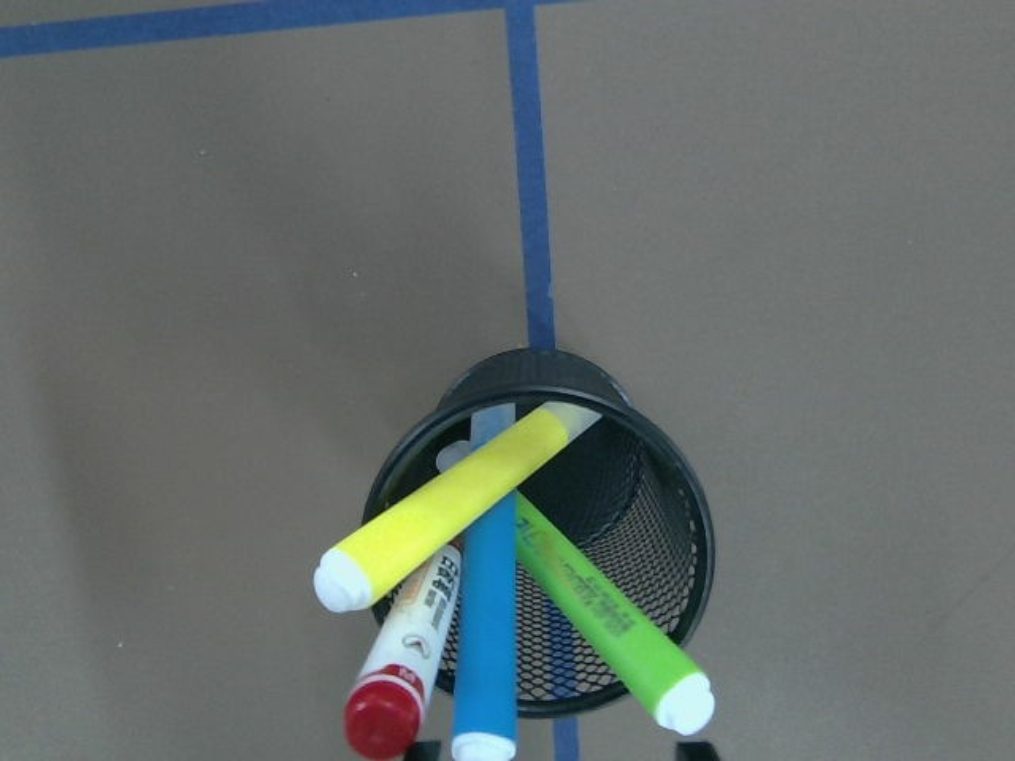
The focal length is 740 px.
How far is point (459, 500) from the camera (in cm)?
19.2
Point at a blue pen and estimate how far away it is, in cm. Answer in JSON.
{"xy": [484, 733], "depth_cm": 16.6}
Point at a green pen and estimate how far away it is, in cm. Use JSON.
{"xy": [660, 674], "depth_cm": 16.9}
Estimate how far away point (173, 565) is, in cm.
29.2
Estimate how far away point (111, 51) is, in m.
0.258
